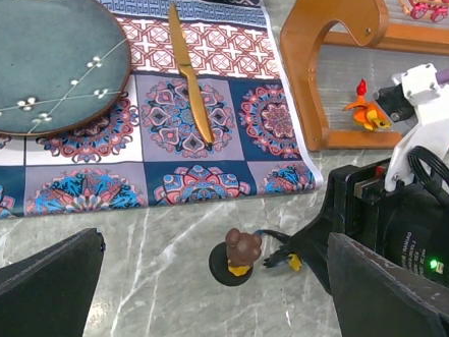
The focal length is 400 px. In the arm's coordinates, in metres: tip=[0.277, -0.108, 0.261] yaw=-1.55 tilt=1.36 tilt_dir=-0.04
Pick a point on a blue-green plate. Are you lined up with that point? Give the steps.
Blue-green plate: pixel (17, 55)
Where the gripper would land if lowered straight down: (145, 329)
Offset right in the picture ≈ -0.168 m
Offset up in the picture ≈ 0.270 m
Picture right, in the arm's axes = (cos(yaw), sin(yaw)) = (cos(-1.55), sin(-1.55)) = (0.021, -1.000)
Picture up, in the arm's axes = (-sin(yaw), cos(yaw)) = (1.000, 0.021)
Move = offset right × picture right + offset up × picture up = -0.168 × (0.021, -1.000) + 0.270 × (1.000, 0.021) = (0.266, 0.174) m
New position = tip + move = (0.277, -0.108) + (0.266, 0.174) = (0.543, 0.066) m
Distance to move = √(0.266² + 0.174²) = 0.318 m
Lined up (within 0.02 m)? 0.318 ≥ 0.02, so no
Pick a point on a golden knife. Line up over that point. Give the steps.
Golden knife: pixel (180, 48)
Where the gripper would land if lowered straight down: (145, 329)
Offset right in the picture ≈ 0.005 m
Offset up in the picture ≈ 0.336 m
Picture right, in the arm's axes = (cos(yaw), sin(yaw)) = (cos(-1.55), sin(-1.55)) = (0.021, -1.000)
Picture up, in the arm's axes = (-sin(yaw), cos(yaw)) = (1.000, 0.021)
Move = offset right × picture right + offset up × picture up = 0.005 × (0.021, -1.000) + 0.336 × (1.000, 0.021) = (0.336, 0.002) m
New position = tip + move = (0.277, -0.108) + (0.336, 0.002) = (0.613, -0.106) m
Distance to move = √(0.336² + 0.002²) = 0.336 m
Lined up already (within 0.02 m)? 0.336 ≥ 0.02, so no
